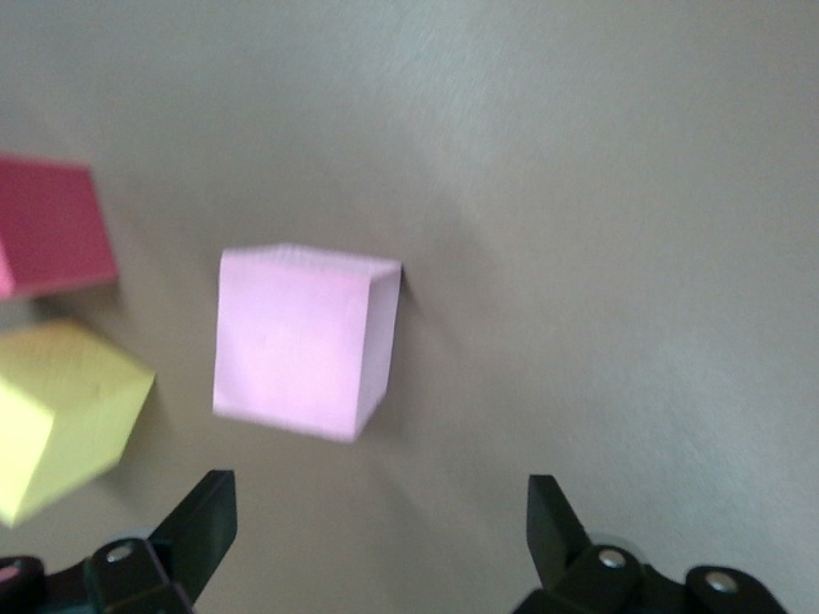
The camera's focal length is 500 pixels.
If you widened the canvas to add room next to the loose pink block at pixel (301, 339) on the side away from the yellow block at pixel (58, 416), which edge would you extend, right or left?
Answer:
Right
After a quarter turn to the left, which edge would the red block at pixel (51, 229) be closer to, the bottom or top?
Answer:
Bottom
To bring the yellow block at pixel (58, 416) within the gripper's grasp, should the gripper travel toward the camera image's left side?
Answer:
Yes
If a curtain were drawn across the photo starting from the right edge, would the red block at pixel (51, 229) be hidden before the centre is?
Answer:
No
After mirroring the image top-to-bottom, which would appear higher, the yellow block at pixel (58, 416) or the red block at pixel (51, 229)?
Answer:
The yellow block
